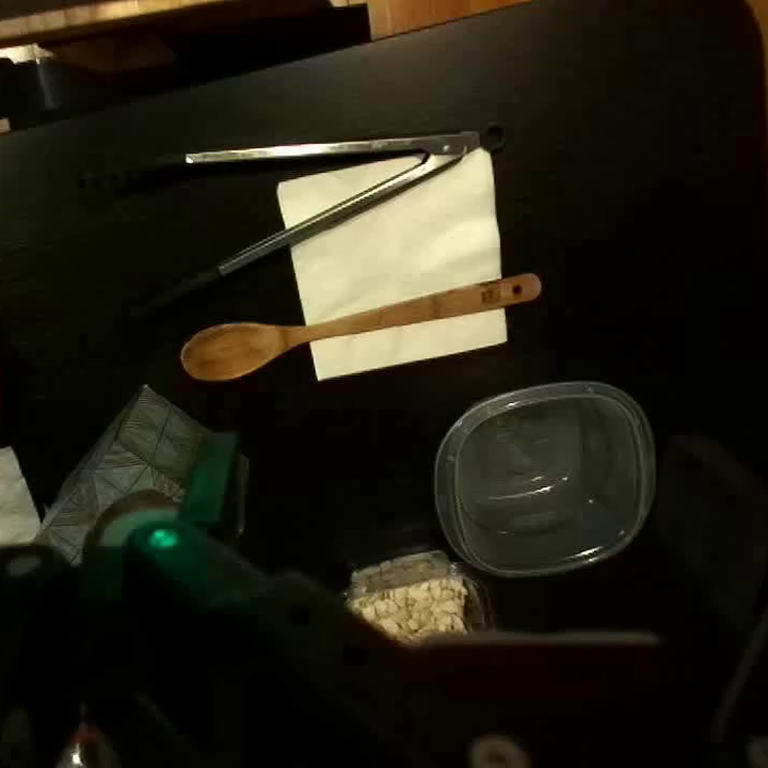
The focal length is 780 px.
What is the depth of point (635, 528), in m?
0.65
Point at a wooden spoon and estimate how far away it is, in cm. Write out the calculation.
Position in the image: (356, 321)
Edges: (180, 360), (532, 301)
Size in pixels = sqrt((532 - 180)**2 + (360 - 301)**2) = 357 px
Physical size ~ 29.7 cm
Distance from the camera = focal length * physical size / size in pixels = 780 * 29.7 / 357 = 64.9 cm
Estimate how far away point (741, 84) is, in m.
0.61
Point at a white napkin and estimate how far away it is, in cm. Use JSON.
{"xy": [400, 240], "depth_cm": 63.6}
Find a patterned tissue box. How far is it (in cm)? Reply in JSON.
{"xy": [143, 449], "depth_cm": 55.9}
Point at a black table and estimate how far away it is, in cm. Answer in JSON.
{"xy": [622, 159], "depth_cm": 62.5}
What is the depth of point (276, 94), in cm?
59.8
